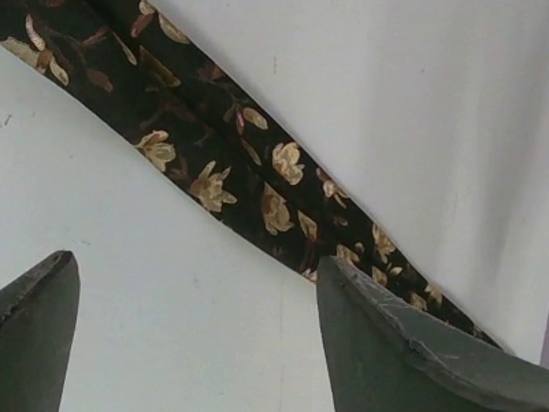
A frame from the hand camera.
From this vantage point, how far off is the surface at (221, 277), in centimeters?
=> approx. 32.9cm
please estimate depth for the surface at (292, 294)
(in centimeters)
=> approx. 37.4cm
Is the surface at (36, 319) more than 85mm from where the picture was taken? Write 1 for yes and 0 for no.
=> 1
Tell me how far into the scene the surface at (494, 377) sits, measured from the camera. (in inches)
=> approx. 3.0in
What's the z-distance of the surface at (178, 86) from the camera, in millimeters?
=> approx. 275mm
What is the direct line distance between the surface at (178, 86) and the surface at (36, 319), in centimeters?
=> approx. 18.1cm
